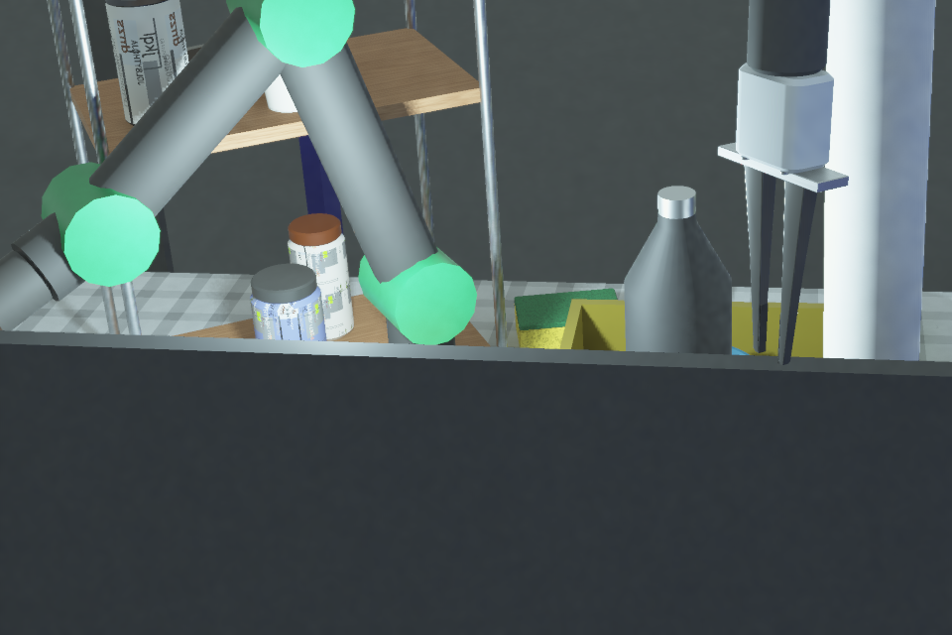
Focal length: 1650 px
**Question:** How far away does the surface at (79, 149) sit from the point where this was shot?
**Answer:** 6 ft

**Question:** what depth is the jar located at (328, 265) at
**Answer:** 6 ft

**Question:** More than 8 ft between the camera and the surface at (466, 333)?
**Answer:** no

